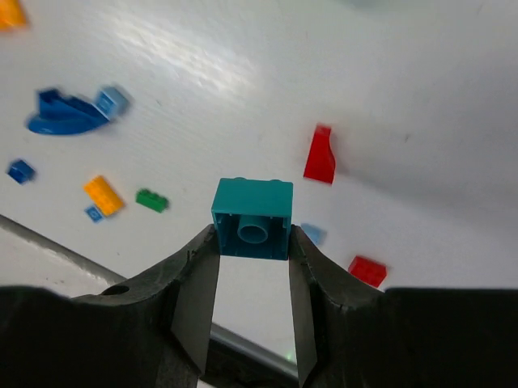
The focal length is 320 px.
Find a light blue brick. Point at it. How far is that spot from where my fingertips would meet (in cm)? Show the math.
Where the fingertips would meet: at (253, 232), depth ≈ 14.9 cm
Light blue brick: at (110, 101), depth ≈ 21.8 cm
Forward = object depth − fingertip depth = 21.8 − 14.9 = 6.9 cm
Right of the fingertips ≈ -10.2 cm
Down from the fingertips ≈ -8.1 cm
Straight-line distance = √(forward² + right² + down²) = √(6.9² + (-10.2)² + (-8.1)²) = 14.7 cm
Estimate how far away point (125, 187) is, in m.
0.266
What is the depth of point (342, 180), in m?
0.215
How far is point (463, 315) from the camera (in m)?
0.032
